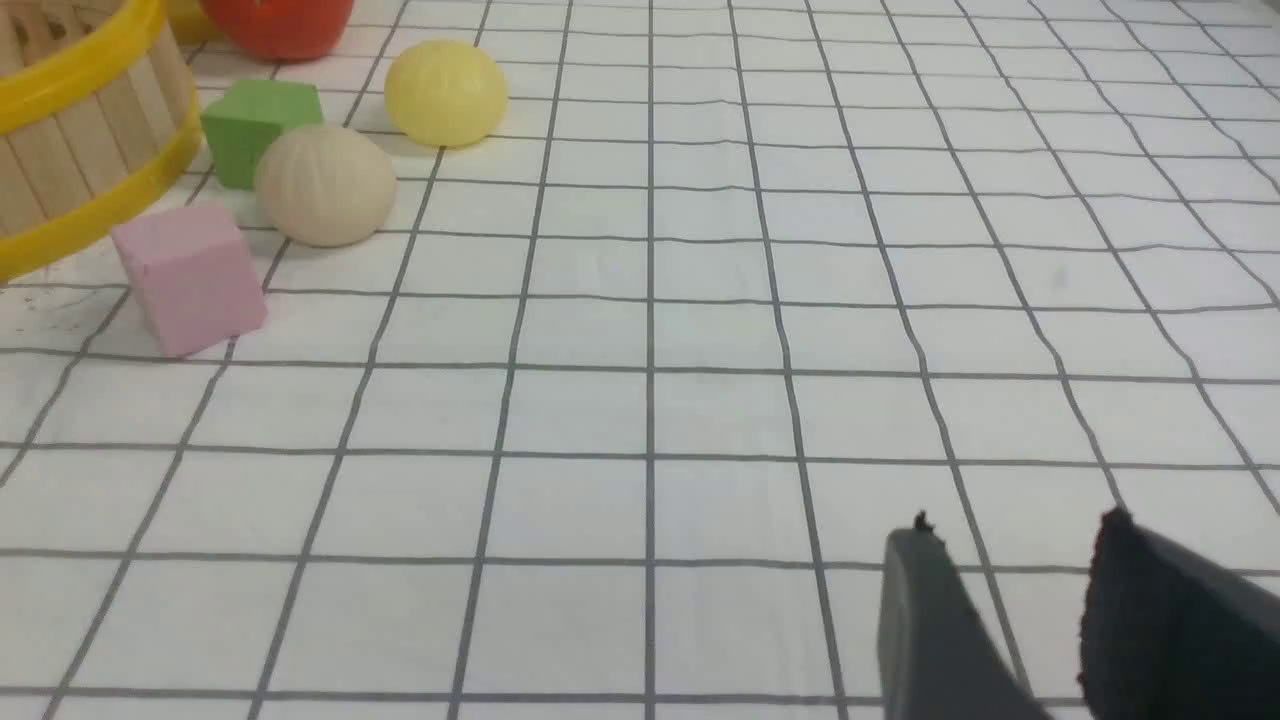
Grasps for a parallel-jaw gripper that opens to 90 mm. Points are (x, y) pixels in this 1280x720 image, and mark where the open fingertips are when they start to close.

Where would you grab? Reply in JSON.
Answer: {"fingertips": [[244, 225], [419, 197]]}

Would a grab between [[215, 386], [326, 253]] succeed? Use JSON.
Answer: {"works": false, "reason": "slips"}

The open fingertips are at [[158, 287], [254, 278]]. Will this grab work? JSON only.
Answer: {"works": false, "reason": "too_narrow"}

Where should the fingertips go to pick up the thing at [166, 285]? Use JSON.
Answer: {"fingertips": [[112, 330], [286, 272]]}

